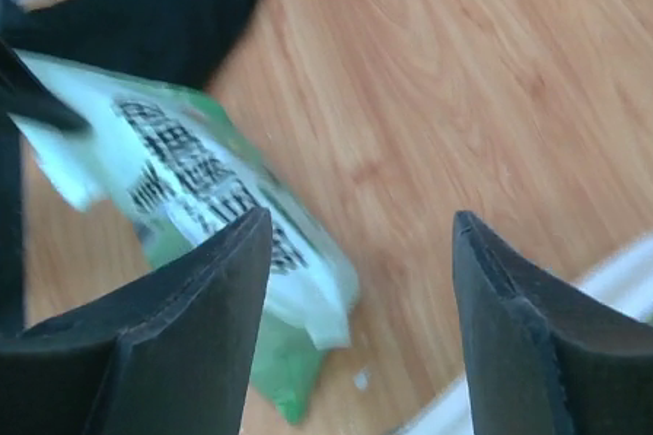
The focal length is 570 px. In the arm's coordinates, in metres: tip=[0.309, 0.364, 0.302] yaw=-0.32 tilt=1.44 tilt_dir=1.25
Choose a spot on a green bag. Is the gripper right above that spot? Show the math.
Green bag: pixel (163, 152)
Going straight down, the gripper lands at: (367, 403)
Offset right in the picture ≈ -0.114 m
Offset up in the picture ≈ 0.105 m
Picture right, in the arm's axes = (cos(yaw), sin(yaw)) = (cos(-0.32), sin(-0.32)) = (0.949, -0.315)
Picture up, in the arm's axes = (-sin(yaw), cos(yaw)) = (0.315, 0.949)
Move = offset right × picture right + offset up × picture up = -0.114 × (0.949, -0.315) + 0.105 × (0.315, 0.949) = (-0.075, 0.136) m
New position = tip + move = (0.309, 0.364) + (-0.075, 0.136) = (0.234, 0.500) m
Distance to move = √((-0.075)² + 0.136²) = 0.155 m
Lined up (within 0.02 m)? 0.155 ≥ 0.02, so no
